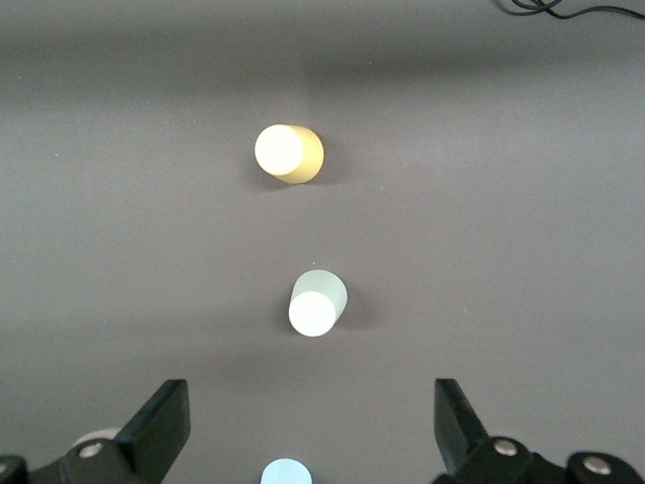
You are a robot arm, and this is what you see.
In camera coordinates, point (60, 66) has a depth of 57.1 cm.
The distance between the camera and point (119, 207) comes out to 58.9 cm.
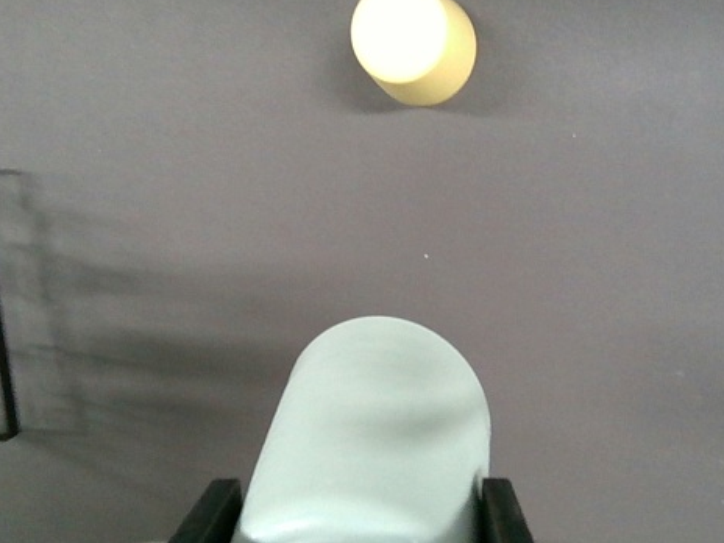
In camera coordinates, point (85, 110) has a depth of 47.9 cm.
The distance between the camera and point (372, 390) comes out to 16.0 cm.
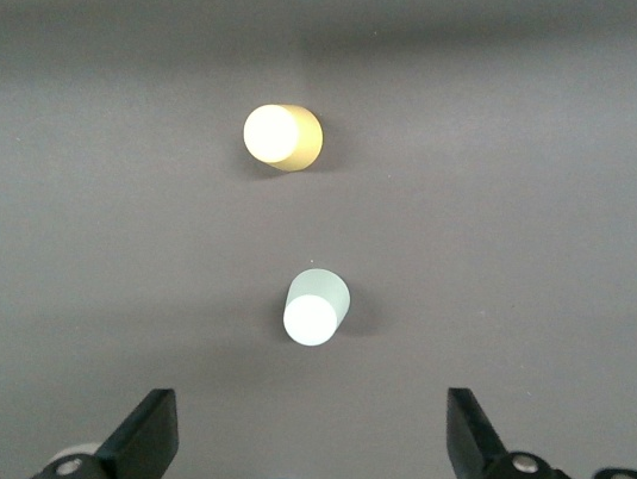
In camera coordinates, point (157, 441) has a depth of 13.6 cm.
The distance between the camera and point (630, 290) comes out to 54.0 cm.
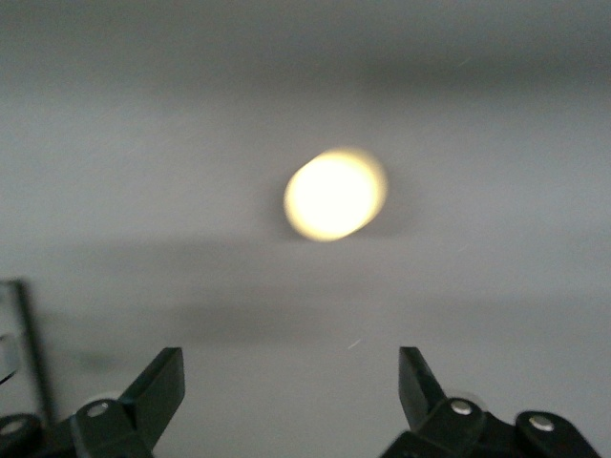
In camera coordinates, point (411, 97) has a depth of 32.4 cm.
The distance between the camera and point (118, 370) comes out to 38.0 cm.
